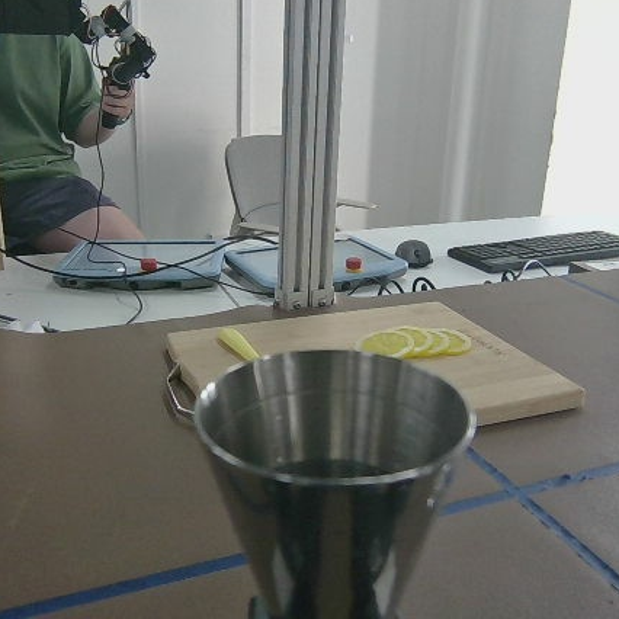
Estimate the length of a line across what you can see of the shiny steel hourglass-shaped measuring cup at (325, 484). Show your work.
Physical span ≈ 6.4 cm
Edges: (217, 484), (446, 484)
Span in pixels = 446 − 217 = 229 px
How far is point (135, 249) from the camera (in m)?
1.31
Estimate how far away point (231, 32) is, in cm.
262.1
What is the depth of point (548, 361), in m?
0.69
